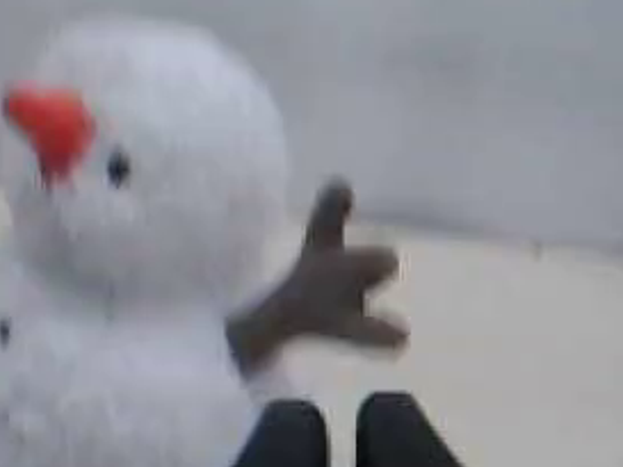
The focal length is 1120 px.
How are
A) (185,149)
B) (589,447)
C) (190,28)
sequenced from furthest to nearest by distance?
1. (190,28)
2. (589,447)
3. (185,149)

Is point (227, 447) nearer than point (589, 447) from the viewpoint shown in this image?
Yes

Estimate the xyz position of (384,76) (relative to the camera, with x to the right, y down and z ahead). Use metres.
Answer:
(0.047, -0.102, 0.726)

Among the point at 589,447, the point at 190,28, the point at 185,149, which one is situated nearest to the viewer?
the point at 185,149

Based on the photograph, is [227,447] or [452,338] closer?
[227,447]

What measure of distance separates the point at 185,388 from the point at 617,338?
0.327 meters

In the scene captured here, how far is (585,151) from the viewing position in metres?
0.748

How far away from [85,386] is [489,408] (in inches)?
9.55

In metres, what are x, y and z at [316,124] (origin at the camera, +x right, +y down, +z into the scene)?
(0.003, -0.073, 0.744)

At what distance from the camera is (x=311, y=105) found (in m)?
0.737

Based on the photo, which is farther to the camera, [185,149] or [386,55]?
[386,55]

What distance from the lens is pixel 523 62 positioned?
2.361ft

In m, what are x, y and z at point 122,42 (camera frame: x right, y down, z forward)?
(-0.064, -0.065, 0.380)

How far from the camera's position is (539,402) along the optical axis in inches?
22.30

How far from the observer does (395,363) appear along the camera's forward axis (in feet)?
1.911

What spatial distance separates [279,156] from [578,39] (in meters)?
0.361

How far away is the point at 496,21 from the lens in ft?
2.318

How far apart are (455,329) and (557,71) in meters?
0.201

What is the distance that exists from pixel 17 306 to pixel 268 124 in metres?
0.110

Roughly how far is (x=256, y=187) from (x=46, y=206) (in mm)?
72

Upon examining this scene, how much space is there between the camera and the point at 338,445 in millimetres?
513

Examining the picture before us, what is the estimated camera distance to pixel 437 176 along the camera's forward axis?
75.9cm

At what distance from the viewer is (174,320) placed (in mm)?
398
